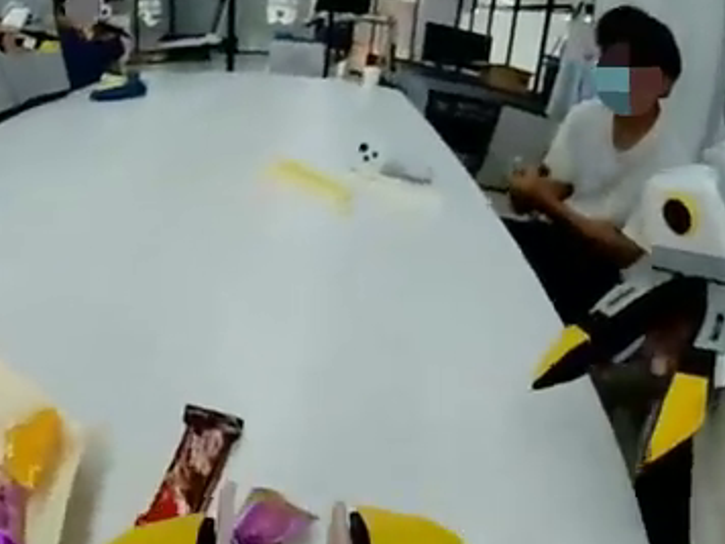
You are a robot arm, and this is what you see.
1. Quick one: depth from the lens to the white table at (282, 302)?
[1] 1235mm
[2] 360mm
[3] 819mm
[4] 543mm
2
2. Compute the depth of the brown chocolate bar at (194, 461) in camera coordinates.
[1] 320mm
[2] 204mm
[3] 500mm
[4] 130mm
2
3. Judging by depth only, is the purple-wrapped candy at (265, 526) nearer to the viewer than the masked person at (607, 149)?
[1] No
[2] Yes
2
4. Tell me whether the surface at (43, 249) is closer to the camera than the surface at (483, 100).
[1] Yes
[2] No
1
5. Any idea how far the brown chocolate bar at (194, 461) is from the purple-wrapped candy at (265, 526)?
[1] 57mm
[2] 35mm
1
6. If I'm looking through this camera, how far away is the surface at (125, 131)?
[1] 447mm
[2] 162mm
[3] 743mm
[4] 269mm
3
